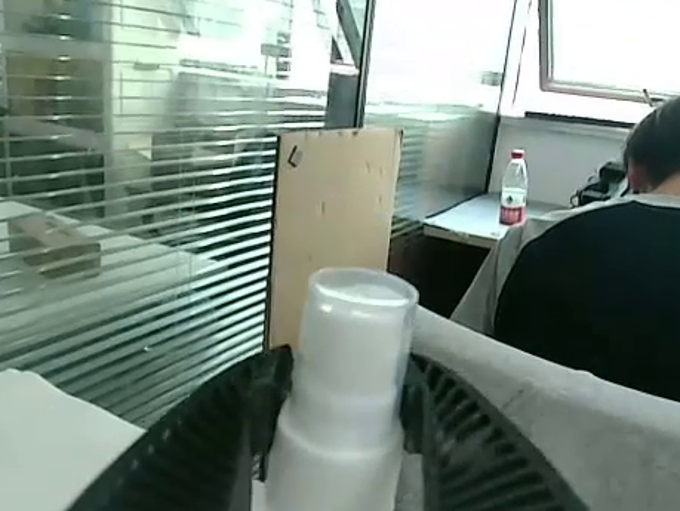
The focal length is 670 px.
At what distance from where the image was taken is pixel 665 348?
2.327 feet

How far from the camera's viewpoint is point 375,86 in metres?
1.378

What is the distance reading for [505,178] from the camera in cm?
158.3

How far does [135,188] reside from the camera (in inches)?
37.68

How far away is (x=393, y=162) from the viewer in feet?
4.492

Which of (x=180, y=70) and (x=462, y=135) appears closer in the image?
(x=180, y=70)

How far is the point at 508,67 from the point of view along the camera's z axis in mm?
2001

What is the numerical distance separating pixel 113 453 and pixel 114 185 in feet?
1.329

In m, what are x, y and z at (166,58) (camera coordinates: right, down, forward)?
(-0.241, -0.275, 0.947)

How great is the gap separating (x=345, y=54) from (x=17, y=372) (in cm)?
82.4

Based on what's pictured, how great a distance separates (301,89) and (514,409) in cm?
84.5

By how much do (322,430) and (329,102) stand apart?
121.6cm

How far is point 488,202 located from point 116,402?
1250mm

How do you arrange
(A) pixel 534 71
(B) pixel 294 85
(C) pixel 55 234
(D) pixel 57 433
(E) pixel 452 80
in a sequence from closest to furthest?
(D) pixel 57 433
(C) pixel 55 234
(B) pixel 294 85
(E) pixel 452 80
(A) pixel 534 71

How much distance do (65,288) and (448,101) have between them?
109.3cm

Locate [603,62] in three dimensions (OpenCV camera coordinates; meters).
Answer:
(0.813, -0.594, 2.032)

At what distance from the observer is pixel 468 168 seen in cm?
188.6

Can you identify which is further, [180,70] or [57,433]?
[180,70]

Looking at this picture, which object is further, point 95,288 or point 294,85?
point 294,85

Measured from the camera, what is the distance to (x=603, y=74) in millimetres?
2041

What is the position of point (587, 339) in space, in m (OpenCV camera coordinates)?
(0.283, 0.097, 0.754)

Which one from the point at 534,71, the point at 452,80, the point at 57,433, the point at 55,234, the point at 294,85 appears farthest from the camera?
the point at 534,71

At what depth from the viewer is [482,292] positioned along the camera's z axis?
889mm
